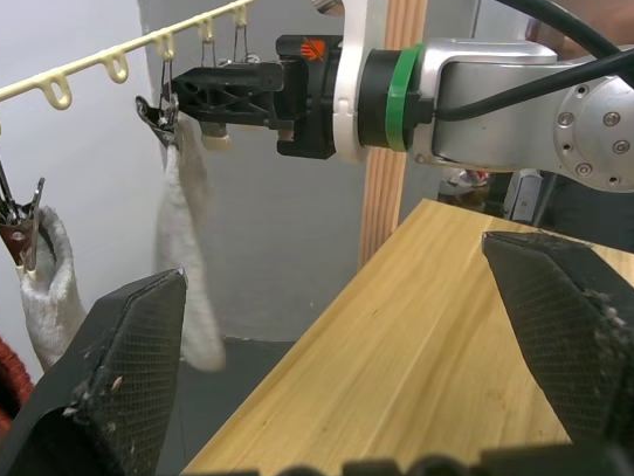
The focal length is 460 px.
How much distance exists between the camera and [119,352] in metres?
0.070

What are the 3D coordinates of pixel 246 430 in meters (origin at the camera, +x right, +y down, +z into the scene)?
(-0.052, 0.142, 0.340)

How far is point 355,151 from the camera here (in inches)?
9.58

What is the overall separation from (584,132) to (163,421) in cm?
20.5

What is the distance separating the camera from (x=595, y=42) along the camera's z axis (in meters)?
0.167

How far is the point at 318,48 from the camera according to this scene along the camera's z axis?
0.232 meters

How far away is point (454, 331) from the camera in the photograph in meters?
0.434

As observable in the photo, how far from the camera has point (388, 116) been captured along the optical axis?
226 mm

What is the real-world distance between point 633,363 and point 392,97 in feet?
0.589

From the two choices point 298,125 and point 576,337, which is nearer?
point 576,337

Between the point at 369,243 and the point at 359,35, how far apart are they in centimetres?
40.9

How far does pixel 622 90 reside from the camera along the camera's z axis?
0.190m

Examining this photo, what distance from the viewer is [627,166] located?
0.204m

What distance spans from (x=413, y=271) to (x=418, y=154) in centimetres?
28.0

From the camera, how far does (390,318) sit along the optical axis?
17.51 inches

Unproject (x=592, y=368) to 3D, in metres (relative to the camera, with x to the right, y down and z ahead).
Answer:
(0.041, 0.020, 0.070)

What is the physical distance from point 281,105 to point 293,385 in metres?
0.235

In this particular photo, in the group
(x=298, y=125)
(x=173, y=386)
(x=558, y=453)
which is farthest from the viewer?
(x=298, y=125)

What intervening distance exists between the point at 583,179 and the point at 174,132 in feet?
0.674

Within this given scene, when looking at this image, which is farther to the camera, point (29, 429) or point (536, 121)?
point (536, 121)

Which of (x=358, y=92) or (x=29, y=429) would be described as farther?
(x=358, y=92)

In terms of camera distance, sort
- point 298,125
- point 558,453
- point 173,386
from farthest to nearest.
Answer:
point 298,125, point 173,386, point 558,453

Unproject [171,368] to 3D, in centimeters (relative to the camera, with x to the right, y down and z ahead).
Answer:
(-2.9, 2.6, 9.2)
